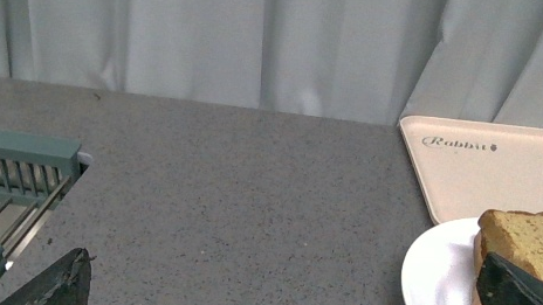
### How far forward is the plate at (437, 296), measured from the fingertips along where the gripper points?
20.3 cm

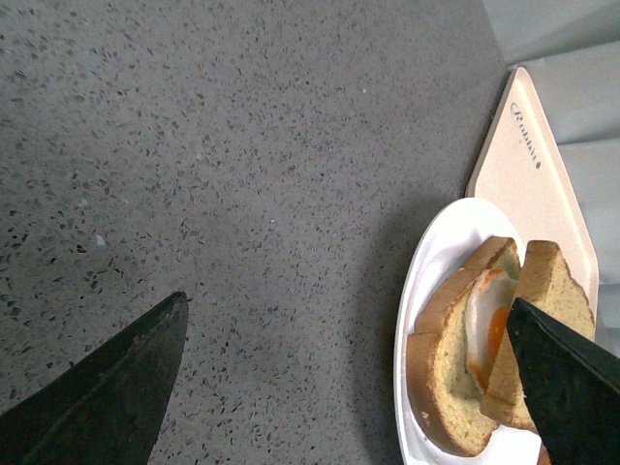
### How far forward is the fried egg at (483, 325), measured from the fingertips along where the gripper points?
11.6 cm

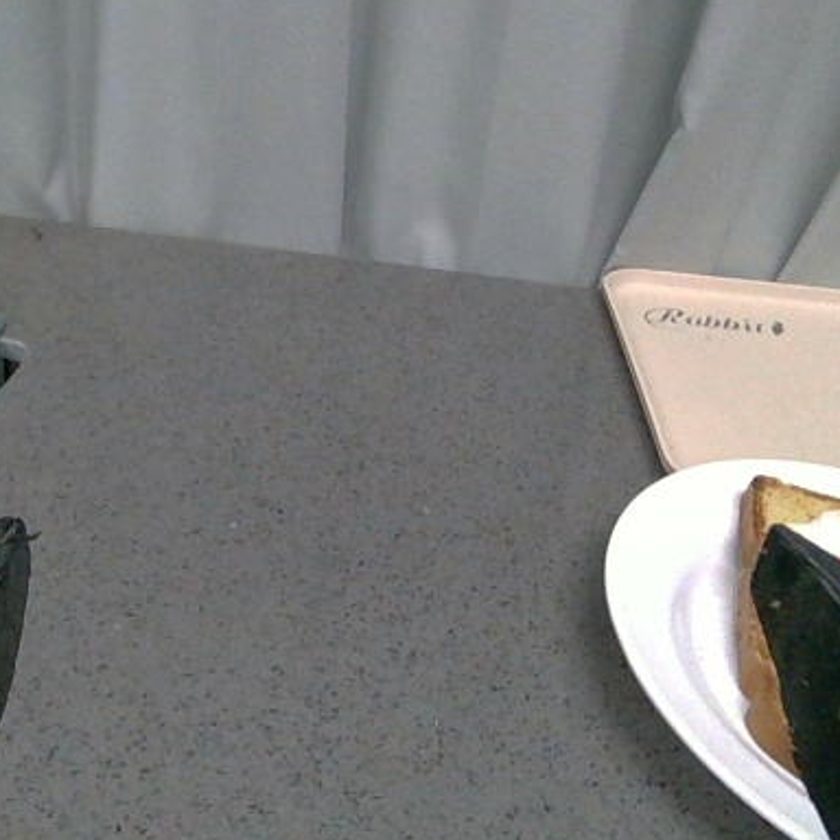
### How far forward is the plate at (677, 607), measured from the fingertips along where the gripper points?
20.6 cm

